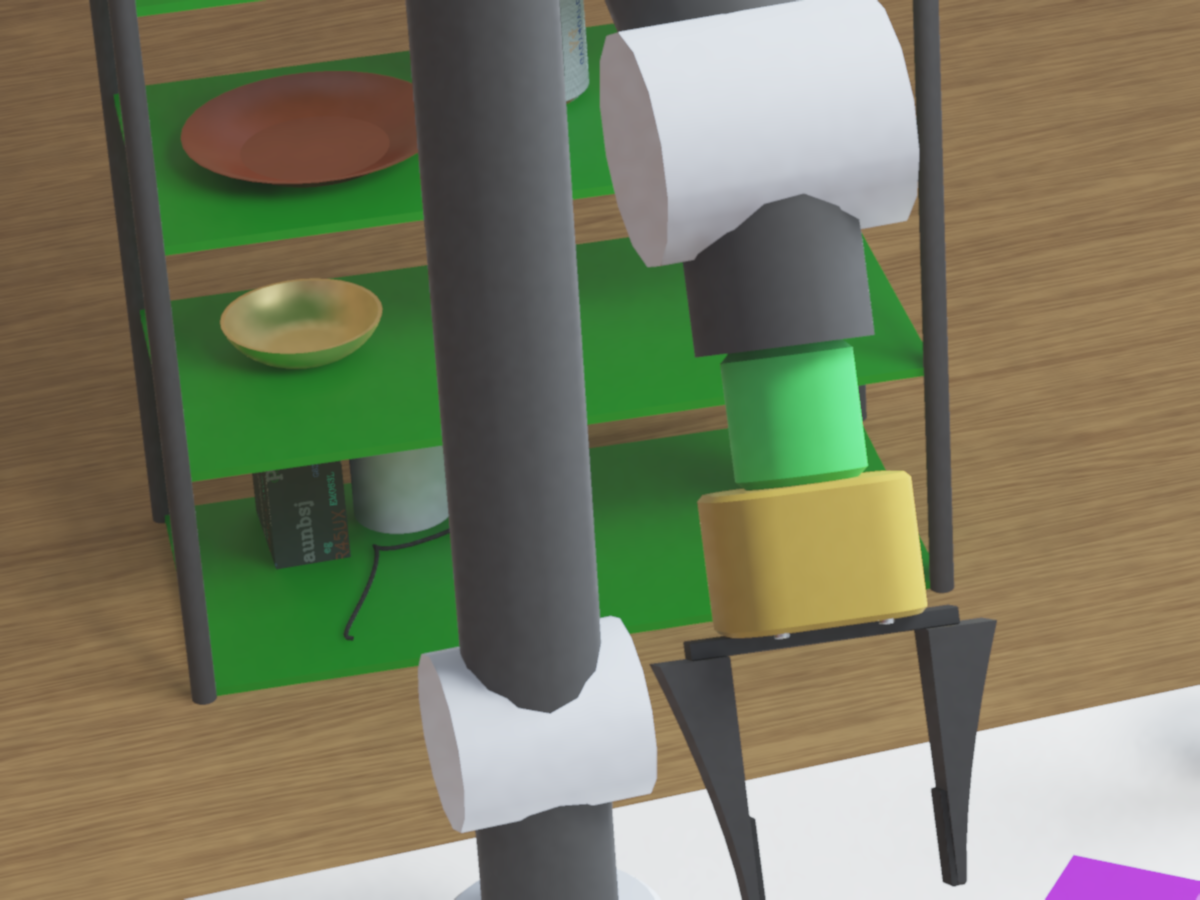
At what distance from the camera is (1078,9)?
4631 mm

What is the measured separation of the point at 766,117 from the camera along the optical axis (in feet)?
4.741

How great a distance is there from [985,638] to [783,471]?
0.086 meters

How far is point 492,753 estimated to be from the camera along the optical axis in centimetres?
190.6

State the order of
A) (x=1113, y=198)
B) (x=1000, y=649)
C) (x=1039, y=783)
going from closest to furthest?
(x=1039, y=783), (x=1000, y=649), (x=1113, y=198)

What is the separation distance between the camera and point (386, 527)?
378.0 centimetres

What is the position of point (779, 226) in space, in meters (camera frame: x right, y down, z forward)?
(0.056, -0.070, 1.455)

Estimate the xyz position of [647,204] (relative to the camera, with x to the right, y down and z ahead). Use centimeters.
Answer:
(1.5, -7.8, 147.0)

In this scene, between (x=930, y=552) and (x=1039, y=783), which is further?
(x=930, y=552)

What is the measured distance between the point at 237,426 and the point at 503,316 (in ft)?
5.750

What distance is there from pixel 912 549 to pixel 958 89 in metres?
3.048

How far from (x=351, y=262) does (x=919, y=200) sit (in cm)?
86.9

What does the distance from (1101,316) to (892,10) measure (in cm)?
69.9

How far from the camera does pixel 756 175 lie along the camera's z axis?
1448mm

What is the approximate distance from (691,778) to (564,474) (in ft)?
5.267

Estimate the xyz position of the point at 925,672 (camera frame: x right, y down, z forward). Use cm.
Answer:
(10.5, 7.1, 149.3)

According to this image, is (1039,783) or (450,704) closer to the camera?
(450,704)

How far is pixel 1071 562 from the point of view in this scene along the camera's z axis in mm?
3691

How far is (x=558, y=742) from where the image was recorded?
1913 millimetres

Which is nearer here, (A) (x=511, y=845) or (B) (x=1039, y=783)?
(A) (x=511, y=845)

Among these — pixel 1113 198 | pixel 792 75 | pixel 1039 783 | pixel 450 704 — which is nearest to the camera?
pixel 792 75

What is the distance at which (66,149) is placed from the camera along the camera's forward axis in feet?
14.714

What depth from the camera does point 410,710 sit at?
11.668 ft
